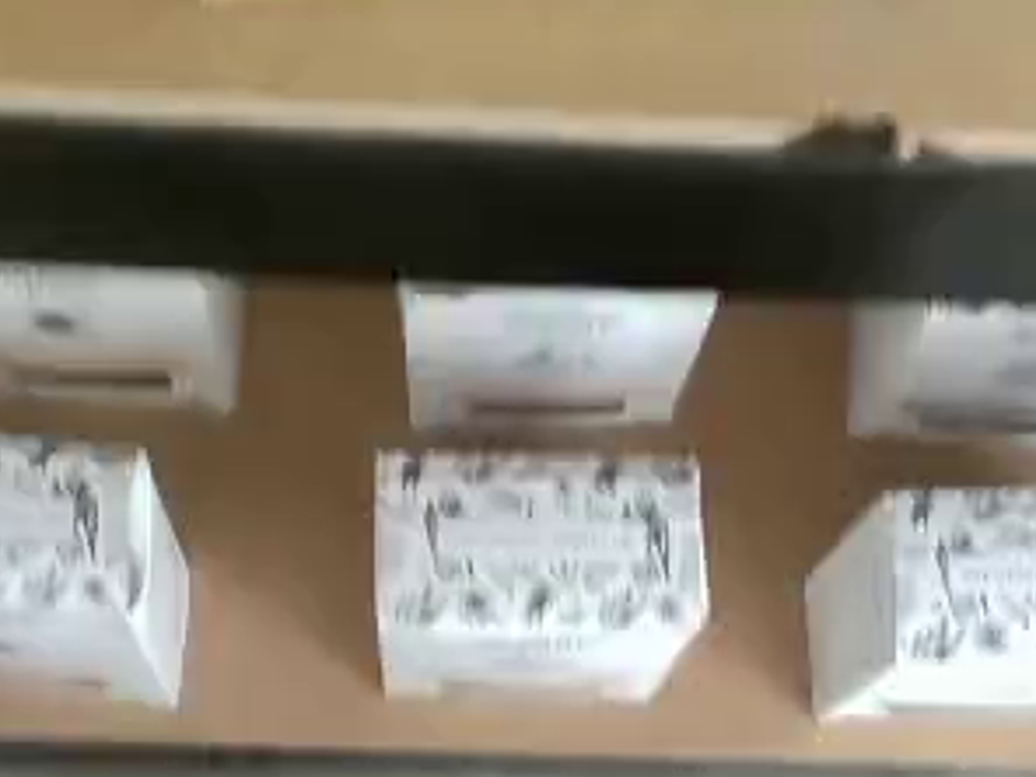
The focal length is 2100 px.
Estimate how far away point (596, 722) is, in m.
0.95
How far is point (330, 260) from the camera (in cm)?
35.9
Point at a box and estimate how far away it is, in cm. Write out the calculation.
Pixel: (540, 572)
Endpoints: (374, 574), (703, 581)
Span in pixels = √((703 − 374)² + (581 − 574)²) = 329 px
Real span ≈ 12.1 cm
Depth = focal length × real span ÷ span in pixels = 2100 × 12.1 ÷ 329 = 77.2 cm
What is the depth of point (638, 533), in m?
0.78
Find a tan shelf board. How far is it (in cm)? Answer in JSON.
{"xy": [267, 484], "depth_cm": 96.6}
